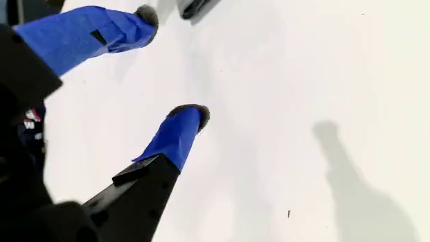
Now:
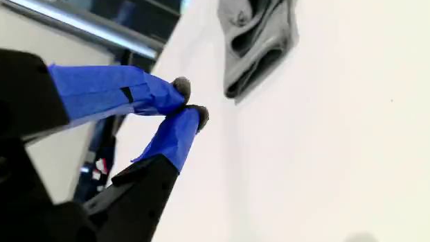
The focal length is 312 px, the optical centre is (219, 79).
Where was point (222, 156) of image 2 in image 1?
[191, 78]
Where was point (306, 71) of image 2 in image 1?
out of view
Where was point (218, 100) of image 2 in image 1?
[170, 24]
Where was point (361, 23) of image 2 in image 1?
out of view
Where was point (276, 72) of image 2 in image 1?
out of view
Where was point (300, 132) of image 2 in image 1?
[273, 46]
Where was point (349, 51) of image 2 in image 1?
out of view
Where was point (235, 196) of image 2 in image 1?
[216, 111]
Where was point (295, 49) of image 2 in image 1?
out of view
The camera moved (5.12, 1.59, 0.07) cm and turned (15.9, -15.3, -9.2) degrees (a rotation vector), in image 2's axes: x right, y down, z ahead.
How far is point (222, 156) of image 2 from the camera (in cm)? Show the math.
Same point in image 1: (191, 78)
Lens distortion: small
Corrected for the turn = (191, 78) rotated by (-15.9, 15.3, 9.2) degrees = (269, 170)
Disparity in x = 269 - 222 = 47 px
Pixels from centre = 269 - 219 = 50 px
Depth = (focal length * move right - pixels from centre * move ahead) / disparity = (312 * 5.12 - 50 * 0.07) / 47 = (1597.44 - 3.5) / 47 = 1593.94 / 47 = 33.9 cm
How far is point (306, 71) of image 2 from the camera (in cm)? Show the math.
Same point in image 1: out of view, so can't triangulate
Depth by eye ≈ 26.7 cm
